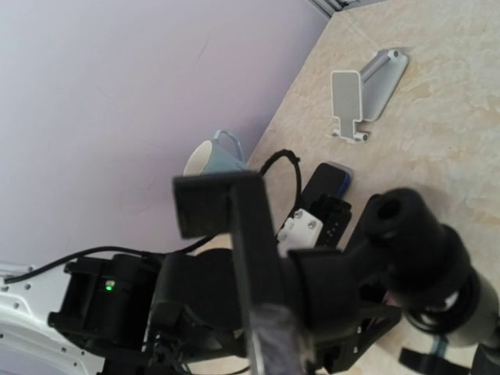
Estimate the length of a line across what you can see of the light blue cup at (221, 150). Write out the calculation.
True size: about 9.2 cm
Edges: (191, 154), (242, 149)
Size in the image = sqrt((242 - 191)^2 + (154 - 149)^2) = 51 px
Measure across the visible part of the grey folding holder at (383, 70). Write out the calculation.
True size: about 14.0 cm
Edges: (333, 136), (379, 51)
Size in the image = sqrt((379 - 333)^2 + (136 - 51)^2) = 97 px
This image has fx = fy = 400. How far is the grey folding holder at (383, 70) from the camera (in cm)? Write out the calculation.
Distance from the camera = focal length * true size / size in the image = 400 * 14.0 / 97 = 57.7 cm
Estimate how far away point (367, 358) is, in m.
0.366
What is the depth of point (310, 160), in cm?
60.4
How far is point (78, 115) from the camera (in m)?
0.664
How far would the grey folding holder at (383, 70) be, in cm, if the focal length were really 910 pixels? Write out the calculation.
Distance from the camera = focal length * true size / size in the image = 910 * 14.0 / 97 = 131.3 cm
